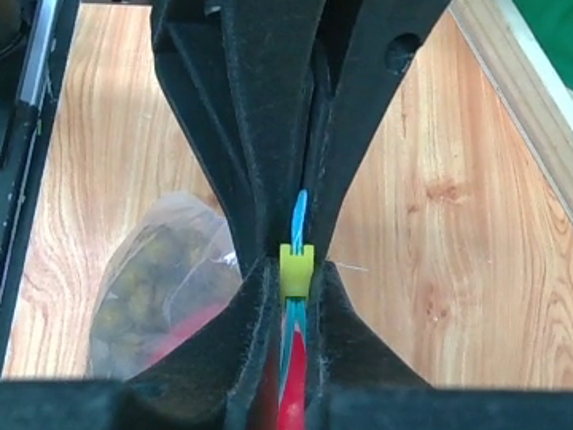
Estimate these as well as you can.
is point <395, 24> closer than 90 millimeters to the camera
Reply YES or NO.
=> NO.
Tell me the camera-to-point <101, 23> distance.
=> ~453 millimeters.
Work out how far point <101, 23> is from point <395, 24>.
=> ~386 millimeters.
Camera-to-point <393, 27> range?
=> ~116 millimeters.
